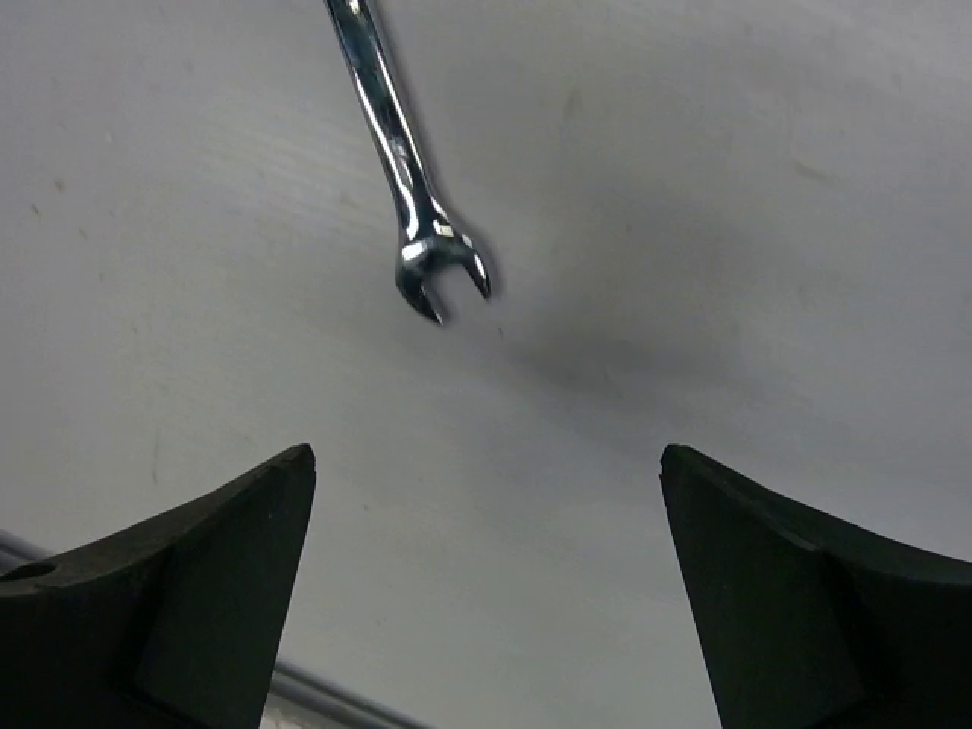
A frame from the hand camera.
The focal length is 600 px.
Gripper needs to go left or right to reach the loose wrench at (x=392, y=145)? left
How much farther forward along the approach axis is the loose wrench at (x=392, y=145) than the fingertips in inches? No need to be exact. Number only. 3
